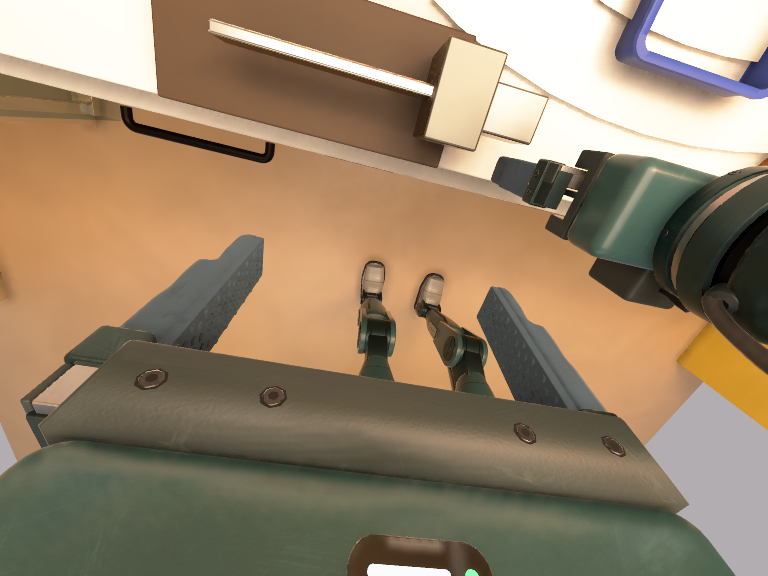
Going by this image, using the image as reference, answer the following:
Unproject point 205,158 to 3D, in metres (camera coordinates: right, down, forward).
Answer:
(-0.628, -0.456, 1.089)

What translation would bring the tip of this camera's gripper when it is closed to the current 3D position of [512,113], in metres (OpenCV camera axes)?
(0.094, -0.120, 0.066)

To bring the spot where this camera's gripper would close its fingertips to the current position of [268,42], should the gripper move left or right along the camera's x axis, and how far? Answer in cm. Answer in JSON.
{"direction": "left", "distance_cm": 7.2}

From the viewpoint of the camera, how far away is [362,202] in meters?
1.18

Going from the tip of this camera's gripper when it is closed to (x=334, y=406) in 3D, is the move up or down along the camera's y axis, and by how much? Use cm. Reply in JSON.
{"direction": "down", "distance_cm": 2.6}

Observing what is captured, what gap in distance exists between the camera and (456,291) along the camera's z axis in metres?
1.37

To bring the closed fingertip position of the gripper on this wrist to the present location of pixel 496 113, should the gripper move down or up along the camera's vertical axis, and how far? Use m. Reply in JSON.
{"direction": "up", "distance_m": 0.119}

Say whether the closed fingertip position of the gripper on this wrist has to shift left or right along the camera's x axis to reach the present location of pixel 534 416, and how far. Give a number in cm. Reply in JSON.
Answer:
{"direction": "right", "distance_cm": 3.6}

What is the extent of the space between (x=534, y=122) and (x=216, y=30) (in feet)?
0.72

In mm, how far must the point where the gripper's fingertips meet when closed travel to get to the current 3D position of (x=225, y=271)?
69

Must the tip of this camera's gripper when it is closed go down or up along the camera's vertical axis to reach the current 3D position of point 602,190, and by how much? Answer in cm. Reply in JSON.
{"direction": "up", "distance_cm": 4.4}

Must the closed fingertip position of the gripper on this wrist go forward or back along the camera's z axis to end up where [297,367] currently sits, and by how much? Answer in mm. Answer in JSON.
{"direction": "back", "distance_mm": 89}

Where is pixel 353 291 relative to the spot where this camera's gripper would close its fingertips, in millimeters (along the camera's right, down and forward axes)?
(-130, 19, 1195)

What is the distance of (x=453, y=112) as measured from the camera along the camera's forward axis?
21.0 centimetres

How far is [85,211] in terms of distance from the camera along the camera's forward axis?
45.50 inches

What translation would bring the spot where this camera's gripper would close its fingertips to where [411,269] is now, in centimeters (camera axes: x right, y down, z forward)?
(11.9, -7.5, 115.8)

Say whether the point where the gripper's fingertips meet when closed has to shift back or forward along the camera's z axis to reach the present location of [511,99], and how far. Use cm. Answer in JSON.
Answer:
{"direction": "forward", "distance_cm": 6.3}

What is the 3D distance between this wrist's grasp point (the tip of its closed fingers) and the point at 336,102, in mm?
186
